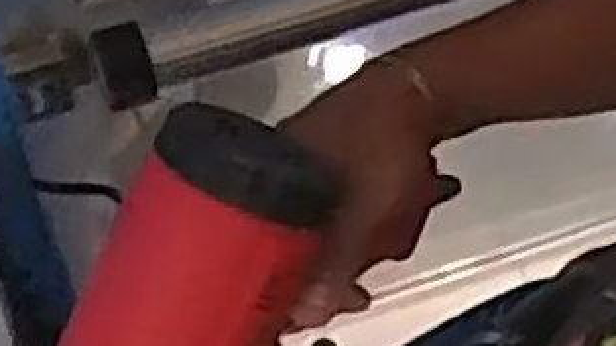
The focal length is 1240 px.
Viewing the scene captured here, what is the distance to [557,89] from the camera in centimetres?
56.8

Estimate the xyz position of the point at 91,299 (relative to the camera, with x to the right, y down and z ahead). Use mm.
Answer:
(-83, 49, 472)

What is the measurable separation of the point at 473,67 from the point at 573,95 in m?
0.049

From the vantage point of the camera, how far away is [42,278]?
1.118 meters

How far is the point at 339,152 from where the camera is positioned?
0.502 metres

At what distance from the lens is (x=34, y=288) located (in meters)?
1.133

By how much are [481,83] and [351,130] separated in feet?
0.260

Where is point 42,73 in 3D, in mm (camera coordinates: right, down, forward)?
(-146, -55, 673)

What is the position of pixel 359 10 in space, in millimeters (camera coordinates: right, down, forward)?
(27, -86, 660)

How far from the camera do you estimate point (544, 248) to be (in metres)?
1.743

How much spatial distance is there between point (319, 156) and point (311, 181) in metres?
0.029

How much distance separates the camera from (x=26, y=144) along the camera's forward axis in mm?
848

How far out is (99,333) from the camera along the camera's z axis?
473 millimetres

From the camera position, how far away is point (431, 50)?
563mm

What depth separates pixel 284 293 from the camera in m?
0.466
